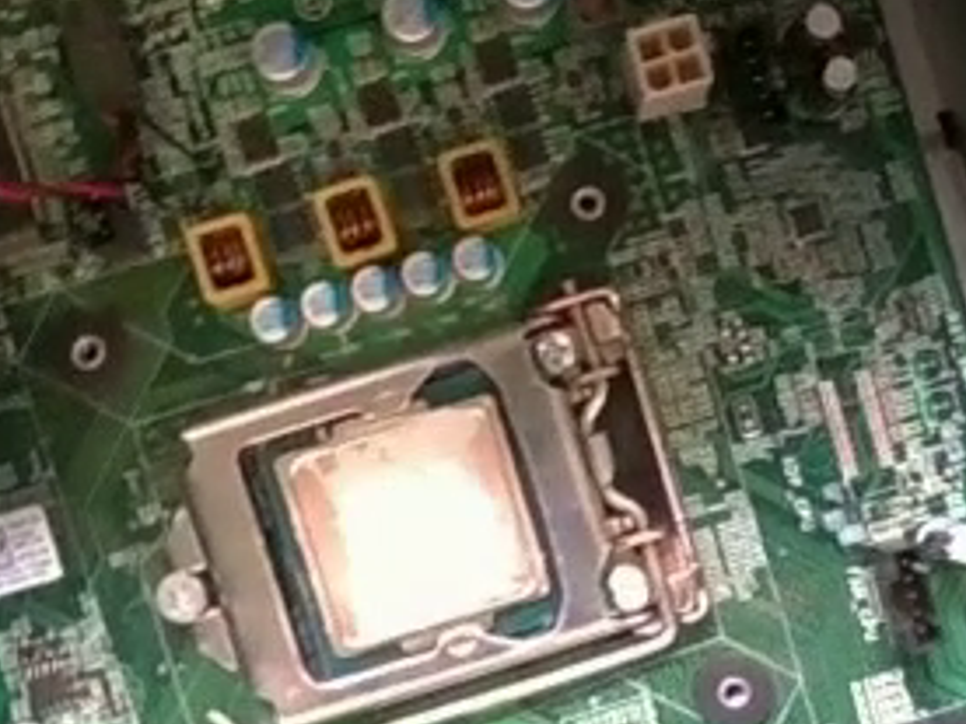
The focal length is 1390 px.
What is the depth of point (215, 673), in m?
0.20
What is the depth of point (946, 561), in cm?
20.6
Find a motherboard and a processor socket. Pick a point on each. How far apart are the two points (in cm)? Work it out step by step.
Motherboard: pixel (239, 428), depth: about 19.6 cm
Processor socket: pixel (449, 519), depth: about 19.7 cm
Gap in the image plane: about 3.2 cm
Depth gap = 19.7 - 19.6 = 0.1 cm
Total distance = sqrt(gap in the image plane^2 + depth gap^2) = sqrt(3.2^2 + 0.1^2) = 3.2 cm
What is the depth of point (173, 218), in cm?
19.8
